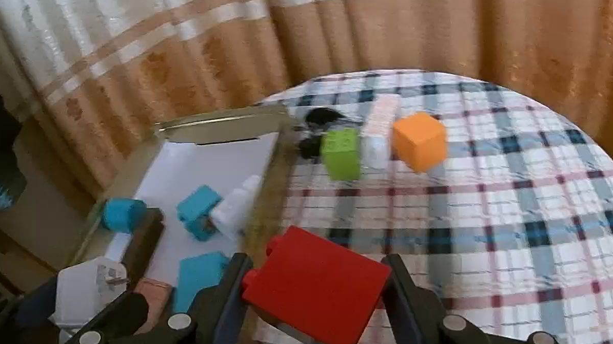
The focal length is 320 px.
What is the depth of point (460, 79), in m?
0.366
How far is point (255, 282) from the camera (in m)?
0.096
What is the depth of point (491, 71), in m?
0.446
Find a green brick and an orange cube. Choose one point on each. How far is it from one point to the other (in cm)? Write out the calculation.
Green brick: at (340, 144), depth ≈ 28.8 cm
Orange cube: at (420, 137), depth ≈ 26.5 cm
Gap in the image plane ≈ 6.9 cm
Depth gap = 28.8 - 26.5 = 2.3 cm
Distance = sqrt(gap in the image plane^2 + depth gap^2) = sqrt(6.9^2 + 2.3^2) = 7.3 cm
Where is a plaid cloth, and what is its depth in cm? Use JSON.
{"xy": [529, 230], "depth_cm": 20.6}
